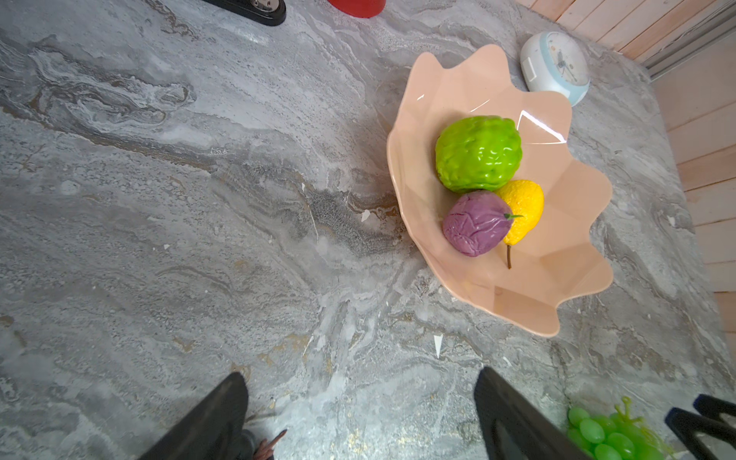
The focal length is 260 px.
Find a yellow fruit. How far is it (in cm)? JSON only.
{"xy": [522, 194], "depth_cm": 24.7}
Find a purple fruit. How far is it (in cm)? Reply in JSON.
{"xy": [479, 221], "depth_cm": 22.2}
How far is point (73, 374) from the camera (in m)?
0.158
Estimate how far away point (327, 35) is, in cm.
27.6
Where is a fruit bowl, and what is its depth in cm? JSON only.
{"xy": [561, 269], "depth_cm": 25.5}
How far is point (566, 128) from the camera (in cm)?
27.9
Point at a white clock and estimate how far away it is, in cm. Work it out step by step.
Location: (553, 58)
Opposite edges: (520, 52), (589, 77)
Size in pixels = sqrt((589 - 520)^2 + (77 - 52)^2) = 73 px
True size: about 10.3 cm
Distance = focal length * true size / size in pixels = 260 * 10.3 / 73 = 36.7 cm
